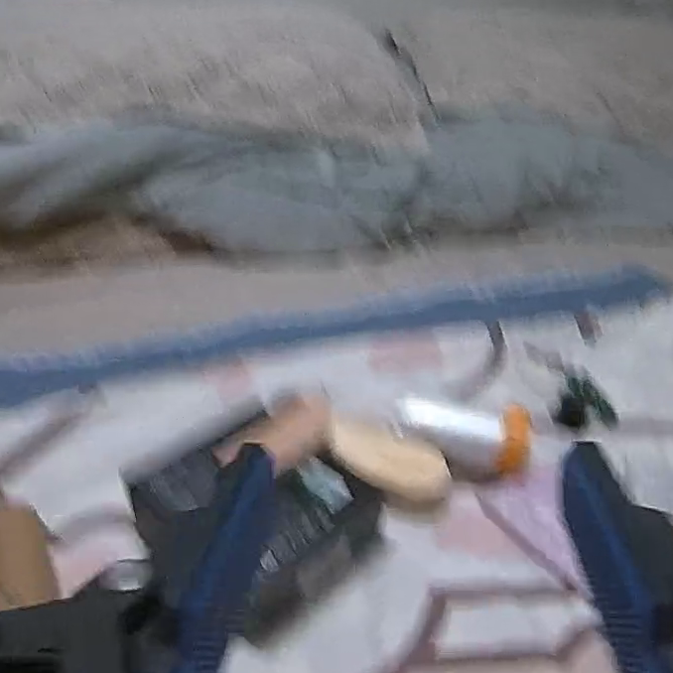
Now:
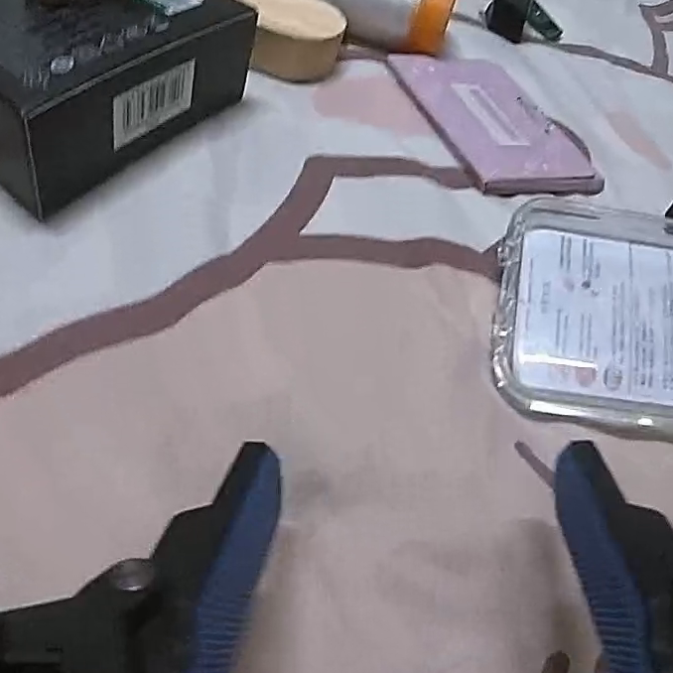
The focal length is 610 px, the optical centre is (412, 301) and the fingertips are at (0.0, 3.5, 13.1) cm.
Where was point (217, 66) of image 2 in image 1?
[359, 523]
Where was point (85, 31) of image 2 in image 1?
[275, 527]
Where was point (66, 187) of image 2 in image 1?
[267, 610]
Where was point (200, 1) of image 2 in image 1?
[348, 495]
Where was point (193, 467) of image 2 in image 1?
out of view
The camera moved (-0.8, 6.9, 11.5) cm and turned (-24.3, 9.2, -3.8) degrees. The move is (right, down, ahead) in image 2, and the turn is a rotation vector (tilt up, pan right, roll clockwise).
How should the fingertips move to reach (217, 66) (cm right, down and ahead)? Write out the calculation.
Same point in image 1: (359, 523)
Lens distortion: too large to triangulate
Depth ≈ 20.0 cm
Right of the camera ≈ -7.0 cm
Down from the camera ≈ -8.5 cm
From the fingertips = (right, down, depth) − fingertips = (-7.0, -8.5, 20.0) − (0.0, 3.5, 13.1) = (-7.0, -12.0, 6.9) cm
Between the fingers? no
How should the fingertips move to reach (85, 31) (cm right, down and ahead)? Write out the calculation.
Same point in image 1: (275, 527)
Lens distortion: too large to triangulate
Depth ≈ 16.3 cm
Right of the camera ≈ -10.6 cm
Down from the camera ≈ -8.8 cm
From the fingertips = (right, down, depth) − fingertips = (-10.6, -8.8, 16.3) − (0.0, 3.5, 13.1) = (-10.6, -12.3, 3.2) cm
Between the fingers? no
